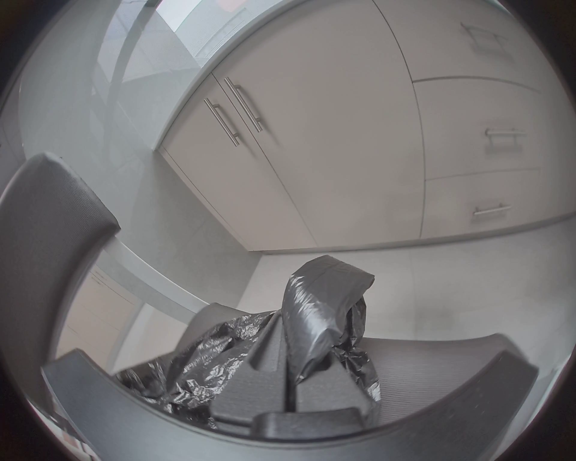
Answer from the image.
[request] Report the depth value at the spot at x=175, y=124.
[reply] 36.9 cm
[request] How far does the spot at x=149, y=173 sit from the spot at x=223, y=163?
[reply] 33.1 cm
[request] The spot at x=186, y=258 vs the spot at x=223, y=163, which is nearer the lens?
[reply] The spot at x=223, y=163
